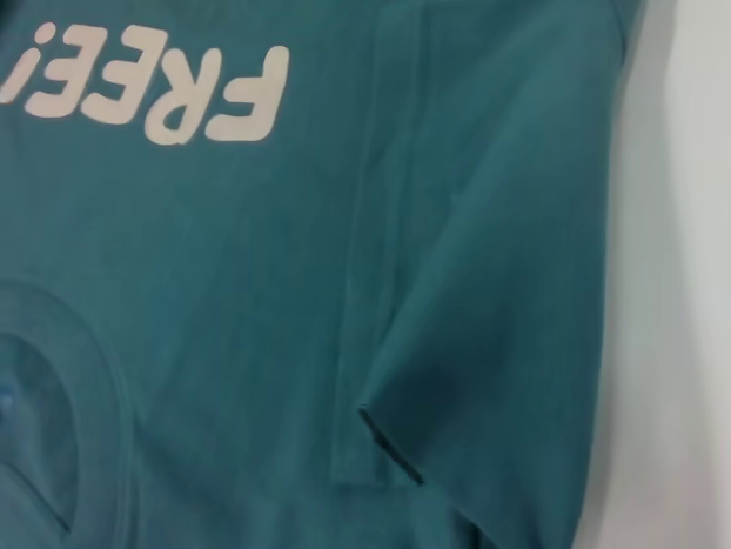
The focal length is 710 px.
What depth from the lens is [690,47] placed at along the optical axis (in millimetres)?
263

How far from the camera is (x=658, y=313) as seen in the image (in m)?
0.239

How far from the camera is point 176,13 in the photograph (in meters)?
0.367

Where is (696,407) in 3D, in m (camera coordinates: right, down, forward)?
(0.106, 0.042, 0.228)

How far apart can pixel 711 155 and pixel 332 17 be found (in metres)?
0.177

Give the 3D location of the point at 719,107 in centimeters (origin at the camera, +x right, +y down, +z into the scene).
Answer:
(12.5, -5.9, 25.2)

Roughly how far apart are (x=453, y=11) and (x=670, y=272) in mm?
145

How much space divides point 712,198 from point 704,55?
0.056 m

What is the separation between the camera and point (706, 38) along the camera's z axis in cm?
26.2

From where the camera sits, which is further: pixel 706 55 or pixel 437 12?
pixel 437 12

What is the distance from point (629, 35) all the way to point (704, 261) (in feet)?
0.310

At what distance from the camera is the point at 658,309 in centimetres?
24.0

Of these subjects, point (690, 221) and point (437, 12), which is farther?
point (437, 12)

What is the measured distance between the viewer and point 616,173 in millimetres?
259

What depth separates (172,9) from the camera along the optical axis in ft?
1.207

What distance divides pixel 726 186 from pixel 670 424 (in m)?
0.083

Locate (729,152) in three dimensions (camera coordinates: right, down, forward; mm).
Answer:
(125, -42, 246)

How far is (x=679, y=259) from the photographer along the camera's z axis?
241mm

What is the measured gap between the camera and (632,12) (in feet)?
0.897
